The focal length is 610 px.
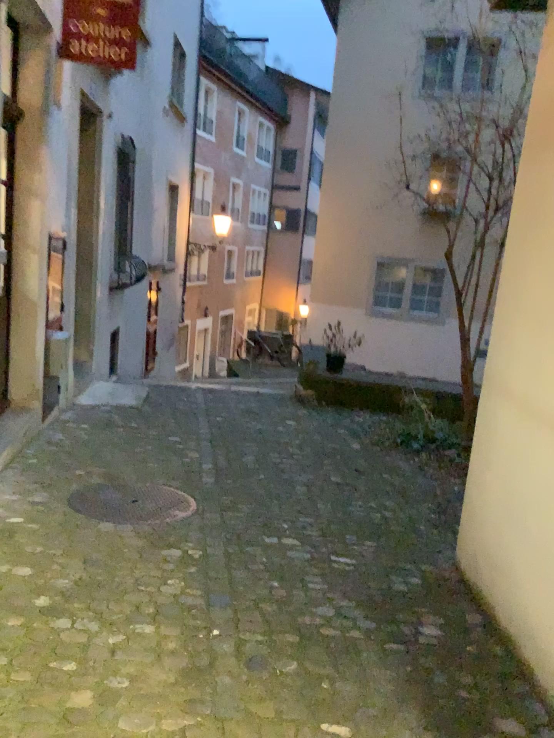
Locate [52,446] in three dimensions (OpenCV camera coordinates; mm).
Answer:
(-1540, 591, 4195)

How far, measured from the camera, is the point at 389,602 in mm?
2688

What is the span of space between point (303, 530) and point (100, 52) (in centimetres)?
311

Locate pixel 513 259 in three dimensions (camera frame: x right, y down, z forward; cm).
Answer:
(98, -42, 252)

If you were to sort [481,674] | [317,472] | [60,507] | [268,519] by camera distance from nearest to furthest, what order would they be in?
[481,674]
[60,507]
[268,519]
[317,472]

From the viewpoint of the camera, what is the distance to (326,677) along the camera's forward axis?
6.77 feet

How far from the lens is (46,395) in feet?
15.8

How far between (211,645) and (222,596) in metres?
0.38

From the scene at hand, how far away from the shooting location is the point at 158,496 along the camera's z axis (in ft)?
11.8

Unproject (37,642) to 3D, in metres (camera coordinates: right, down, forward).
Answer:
(-0.81, 0.96, 2.07)

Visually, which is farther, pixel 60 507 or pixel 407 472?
pixel 407 472

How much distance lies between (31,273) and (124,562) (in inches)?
100

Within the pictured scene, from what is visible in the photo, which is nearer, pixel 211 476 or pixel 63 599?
pixel 63 599

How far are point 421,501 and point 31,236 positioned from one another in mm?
3300

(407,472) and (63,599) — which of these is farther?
(407,472)

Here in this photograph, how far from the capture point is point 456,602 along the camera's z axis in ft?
9.06

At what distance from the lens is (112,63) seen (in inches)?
149

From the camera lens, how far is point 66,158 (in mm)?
4824

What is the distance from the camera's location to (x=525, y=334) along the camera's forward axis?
7.76ft

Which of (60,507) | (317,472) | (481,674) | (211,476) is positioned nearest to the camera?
(481,674)

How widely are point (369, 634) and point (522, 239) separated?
1.65 metres

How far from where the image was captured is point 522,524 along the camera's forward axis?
2.33 m

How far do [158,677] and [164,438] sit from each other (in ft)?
9.24
